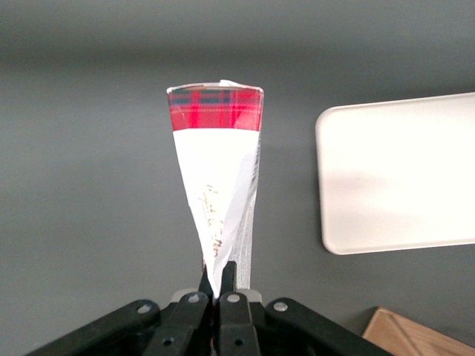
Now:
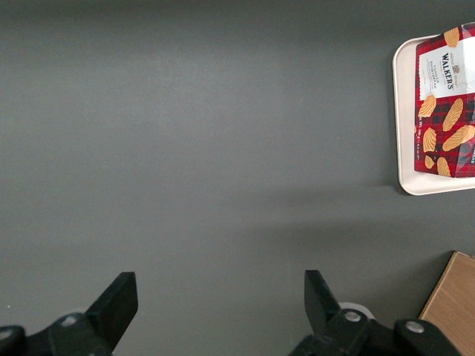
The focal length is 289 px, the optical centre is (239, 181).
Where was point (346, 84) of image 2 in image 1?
[273, 145]
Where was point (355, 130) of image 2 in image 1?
[281, 189]
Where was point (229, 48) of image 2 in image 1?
[159, 106]
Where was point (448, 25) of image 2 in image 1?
[369, 95]
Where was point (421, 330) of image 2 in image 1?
on the gripper
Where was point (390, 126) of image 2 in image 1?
[315, 187]
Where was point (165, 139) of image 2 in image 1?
[96, 188]
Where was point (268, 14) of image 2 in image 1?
[196, 75]
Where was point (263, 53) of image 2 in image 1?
hidden
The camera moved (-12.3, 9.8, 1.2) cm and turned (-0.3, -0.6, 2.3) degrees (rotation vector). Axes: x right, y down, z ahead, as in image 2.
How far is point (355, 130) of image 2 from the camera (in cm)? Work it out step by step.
In image 1: (281, 189)
Lens distortion: small
Without the rotation = (281, 189) rotated by (0.3, 0.6, -2.3) degrees = (284, 186)
Shift in x = 284 - 355 = -71 px
Pixels from centre = 284 - 239 = 45 px
Depth = (focal length · move right - pixels from centre · move ahead) / shift = (289 · (-12.3) - 45 · 1.2) / (-71) = (-3554.7 - 54) / (-71) = -3608.7 / (-71) = 50.8 cm
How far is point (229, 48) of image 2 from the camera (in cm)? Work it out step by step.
In image 1: (159, 106)
Lens distortion: small
Without the rotation = (159, 106) rotated by (0.3, 0.6, -2.3) degrees = (159, 108)
Shift in x = 159 - 229 = -70 px
Pixels from centre = 159 - 239 = -80 px
Depth = (focal length · move right - pixels from centre · move ahead) / shift = (289 · (-12.3) - (-80) · 1.2) / (-70) = (-3554.7 - (-96)) / (-70) = -3458.7 / (-70) = 49.4 cm
